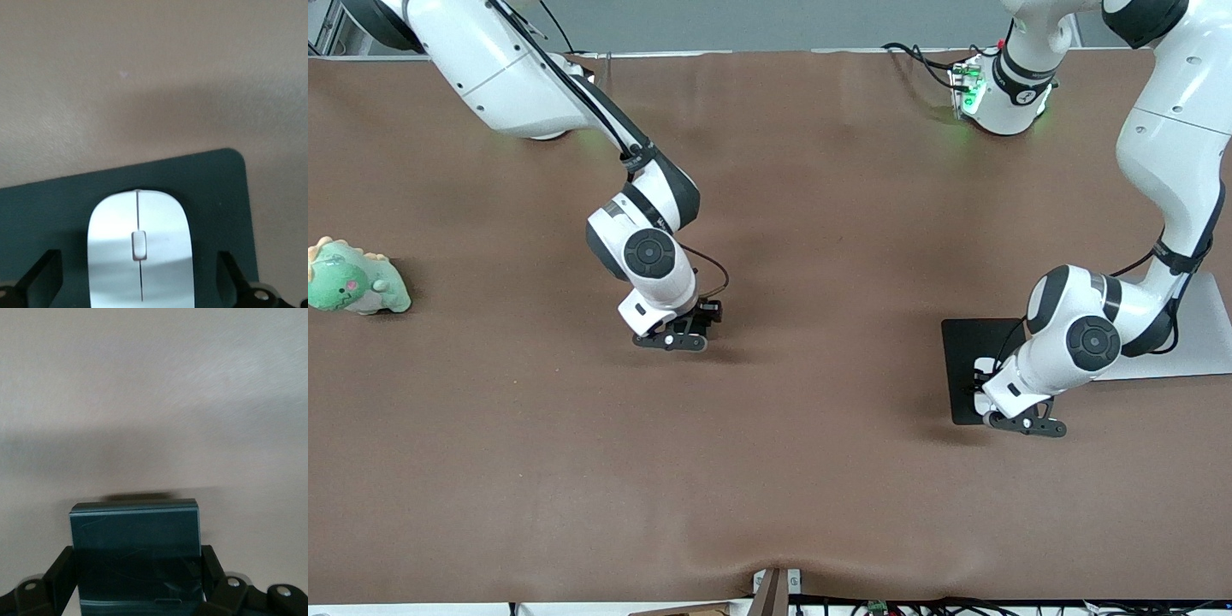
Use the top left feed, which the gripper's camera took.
What's the left-right and up-down distance between where the gripper is pointing and the mouse at x=139, y=256? Give it in cm. Roughly is fine. Don't use digits.

right by zero centimetres, then up by two centimetres

depth of the mouse at x=139, y=256
Give it in cm. Roughly is fine. Don't use digits.

fourteen centimetres

